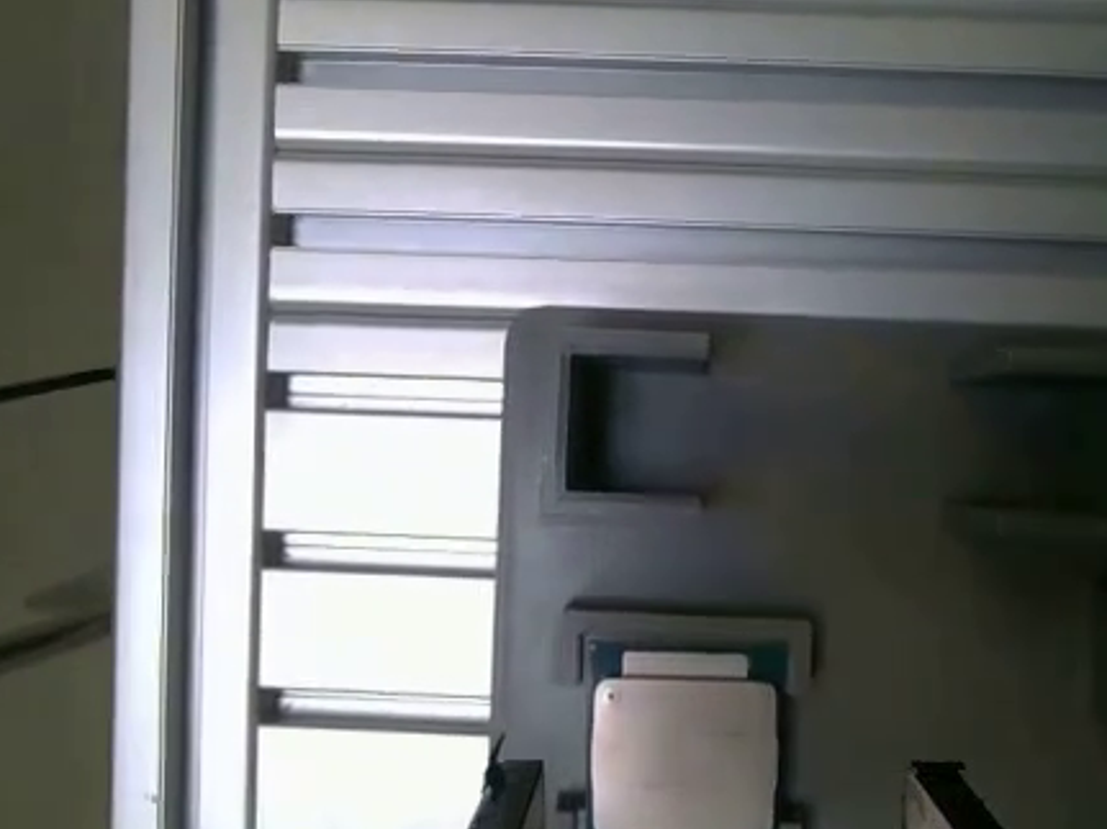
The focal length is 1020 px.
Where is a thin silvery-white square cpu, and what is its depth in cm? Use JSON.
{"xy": [687, 753], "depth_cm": 23.0}
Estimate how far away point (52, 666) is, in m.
1.087
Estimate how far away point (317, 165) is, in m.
0.249
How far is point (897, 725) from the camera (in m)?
0.245
